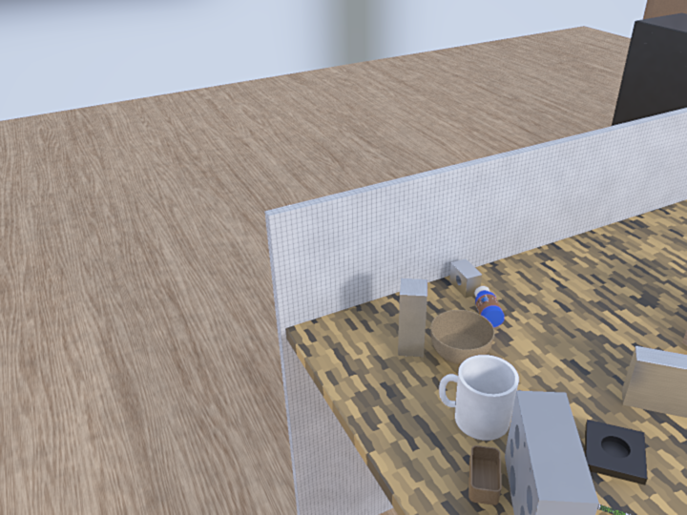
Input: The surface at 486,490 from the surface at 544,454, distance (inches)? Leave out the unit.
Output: 5.0
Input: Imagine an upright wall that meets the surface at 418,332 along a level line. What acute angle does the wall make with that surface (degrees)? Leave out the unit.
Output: 0
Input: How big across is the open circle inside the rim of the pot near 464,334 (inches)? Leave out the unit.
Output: 4.3
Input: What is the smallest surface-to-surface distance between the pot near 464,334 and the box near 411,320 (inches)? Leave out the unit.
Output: 0.4
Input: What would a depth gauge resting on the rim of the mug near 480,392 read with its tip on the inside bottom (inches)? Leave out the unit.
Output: 3.8
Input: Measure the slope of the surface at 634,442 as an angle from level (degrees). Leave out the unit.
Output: 1
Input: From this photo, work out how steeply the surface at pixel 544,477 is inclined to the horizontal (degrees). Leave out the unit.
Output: 0
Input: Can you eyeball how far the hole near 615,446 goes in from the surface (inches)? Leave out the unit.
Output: 0.5
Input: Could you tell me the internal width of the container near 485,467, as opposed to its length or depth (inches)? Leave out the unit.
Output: 1.5
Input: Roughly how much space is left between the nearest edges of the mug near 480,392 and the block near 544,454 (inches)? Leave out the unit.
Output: 1.3
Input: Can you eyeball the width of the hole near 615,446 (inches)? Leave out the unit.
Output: 1.6
